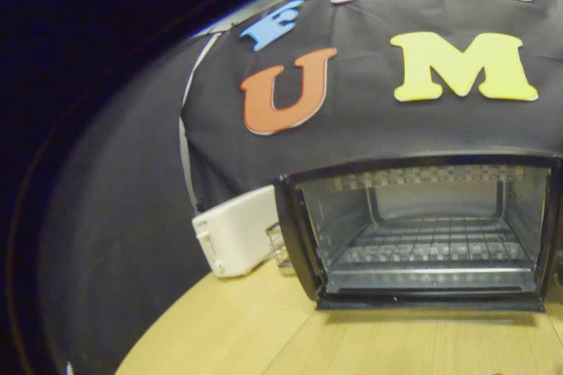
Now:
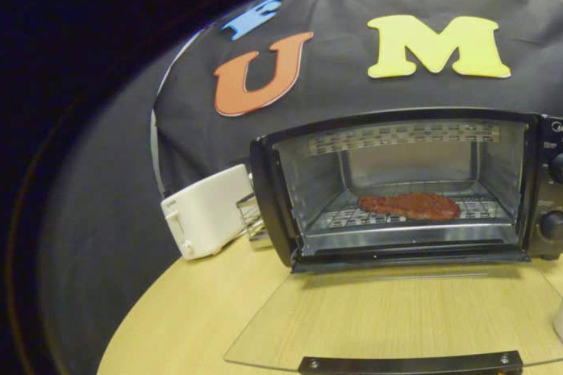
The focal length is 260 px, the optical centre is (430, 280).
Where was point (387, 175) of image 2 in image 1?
[414, 208]
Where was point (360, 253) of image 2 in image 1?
[382, 295]
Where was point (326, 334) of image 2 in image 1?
[344, 371]
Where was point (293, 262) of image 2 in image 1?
[318, 298]
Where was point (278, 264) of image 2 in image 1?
[304, 297]
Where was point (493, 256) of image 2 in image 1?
[509, 304]
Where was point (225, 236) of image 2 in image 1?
[255, 258]
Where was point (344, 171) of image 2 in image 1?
[371, 204]
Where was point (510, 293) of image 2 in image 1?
[523, 341]
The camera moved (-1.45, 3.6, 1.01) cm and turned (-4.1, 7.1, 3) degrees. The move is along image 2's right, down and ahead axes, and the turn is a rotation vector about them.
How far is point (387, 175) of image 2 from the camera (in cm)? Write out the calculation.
In image 1: (414, 208)
Lens distortion: too large to triangulate
Depth ≈ 41.3 cm
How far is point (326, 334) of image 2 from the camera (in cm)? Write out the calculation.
In image 1: (344, 371)
Lens distortion: too large to triangulate
Depth ≈ 21.7 cm
